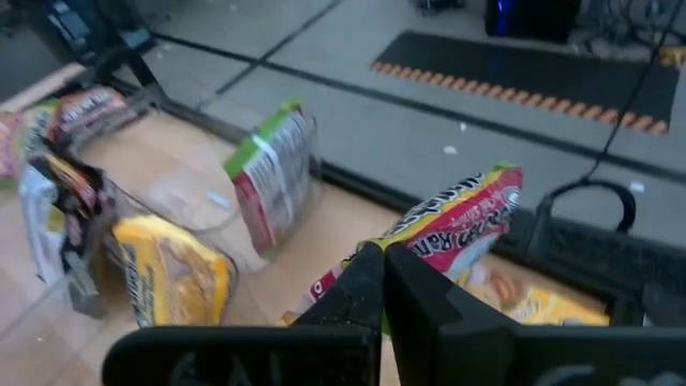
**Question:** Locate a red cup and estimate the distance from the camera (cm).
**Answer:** There isn't a red cup in this view.

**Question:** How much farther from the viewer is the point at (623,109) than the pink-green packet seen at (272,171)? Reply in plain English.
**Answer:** The point at (623,109) sits 128.5 cm further back.

